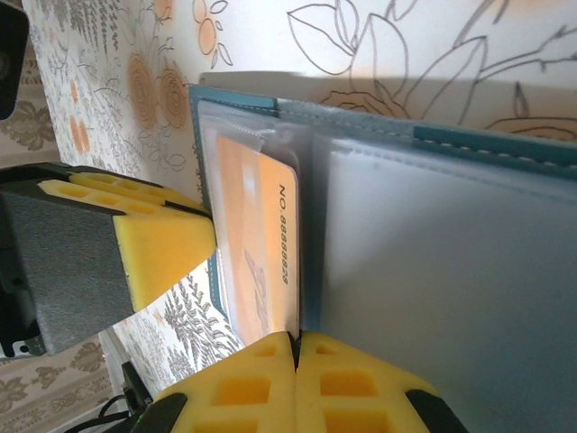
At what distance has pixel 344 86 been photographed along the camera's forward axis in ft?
0.279

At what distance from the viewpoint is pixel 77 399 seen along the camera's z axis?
657 millimetres

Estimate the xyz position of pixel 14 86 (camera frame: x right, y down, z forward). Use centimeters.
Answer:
(-11.1, -5.2, 14.0)

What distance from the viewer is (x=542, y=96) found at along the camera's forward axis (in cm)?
5.6

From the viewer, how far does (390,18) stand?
72 mm

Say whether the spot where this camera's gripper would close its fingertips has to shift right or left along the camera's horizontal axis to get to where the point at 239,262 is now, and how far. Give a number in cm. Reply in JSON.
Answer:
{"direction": "left", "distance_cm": 1.8}

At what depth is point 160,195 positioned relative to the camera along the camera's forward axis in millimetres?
151

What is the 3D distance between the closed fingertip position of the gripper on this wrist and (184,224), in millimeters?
64

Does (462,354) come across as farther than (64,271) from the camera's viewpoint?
No

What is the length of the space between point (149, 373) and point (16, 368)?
0.371m

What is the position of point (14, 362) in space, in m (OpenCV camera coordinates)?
(-0.452, 0.239, 0.570)

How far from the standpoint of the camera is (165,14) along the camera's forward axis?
0.146m

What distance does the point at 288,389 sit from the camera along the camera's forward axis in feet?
0.210

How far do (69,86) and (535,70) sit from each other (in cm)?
37.0

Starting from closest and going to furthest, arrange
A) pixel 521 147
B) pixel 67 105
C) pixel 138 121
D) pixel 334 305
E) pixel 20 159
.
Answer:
1. pixel 521 147
2. pixel 334 305
3. pixel 138 121
4. pixel 67 105
5. pixel 20 159

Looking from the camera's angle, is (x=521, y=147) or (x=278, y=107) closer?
(x=521, y=147)

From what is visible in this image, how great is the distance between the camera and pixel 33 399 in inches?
23.80

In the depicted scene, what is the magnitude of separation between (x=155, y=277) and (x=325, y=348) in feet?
0.234

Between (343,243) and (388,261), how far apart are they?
11mm

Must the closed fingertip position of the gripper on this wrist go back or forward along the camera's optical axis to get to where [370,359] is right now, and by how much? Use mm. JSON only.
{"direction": "back", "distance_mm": 19}

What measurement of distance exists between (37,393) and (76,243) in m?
0.687

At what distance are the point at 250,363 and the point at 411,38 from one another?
74mm

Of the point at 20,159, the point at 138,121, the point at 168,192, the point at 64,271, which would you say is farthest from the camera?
the point at 20,159

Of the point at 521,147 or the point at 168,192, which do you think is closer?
the point at 521,147

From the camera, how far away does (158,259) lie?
124 mm

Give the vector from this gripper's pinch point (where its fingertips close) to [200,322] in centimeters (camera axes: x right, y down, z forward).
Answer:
(-5.4, 2.7, 11.3)

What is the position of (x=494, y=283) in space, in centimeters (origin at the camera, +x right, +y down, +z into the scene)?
(3.2, 1.1, 5.5)
